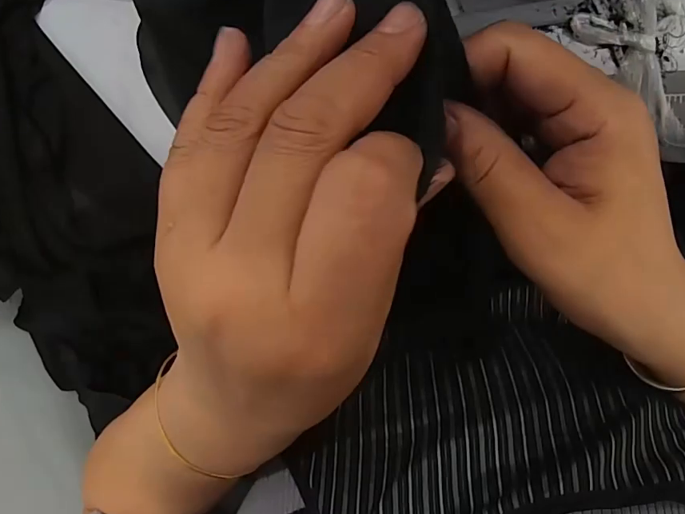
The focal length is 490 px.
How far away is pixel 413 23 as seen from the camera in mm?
128

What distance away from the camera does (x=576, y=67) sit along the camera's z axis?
0.129 meters

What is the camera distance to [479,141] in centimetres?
15.2

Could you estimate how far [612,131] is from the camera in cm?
13.0

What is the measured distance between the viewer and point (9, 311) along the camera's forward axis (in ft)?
2.127

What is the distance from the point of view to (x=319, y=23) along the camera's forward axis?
126 mm

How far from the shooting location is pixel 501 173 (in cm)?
15.1

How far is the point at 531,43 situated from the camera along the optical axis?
132 millimetres
